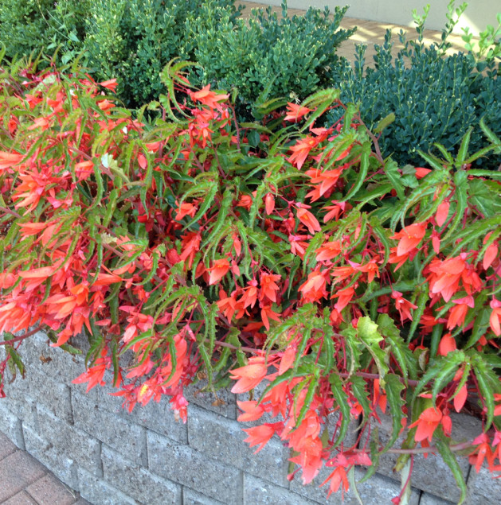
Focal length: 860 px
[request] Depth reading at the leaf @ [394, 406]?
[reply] 150 cm
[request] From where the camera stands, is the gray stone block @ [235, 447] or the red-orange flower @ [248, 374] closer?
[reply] The red-orange flower
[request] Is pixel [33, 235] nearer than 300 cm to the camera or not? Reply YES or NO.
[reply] YES
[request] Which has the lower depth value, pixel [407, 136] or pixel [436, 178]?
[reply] Pixel [436, 178]
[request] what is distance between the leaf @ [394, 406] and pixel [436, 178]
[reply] 40 cm
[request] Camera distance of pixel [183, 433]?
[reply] 200 cm
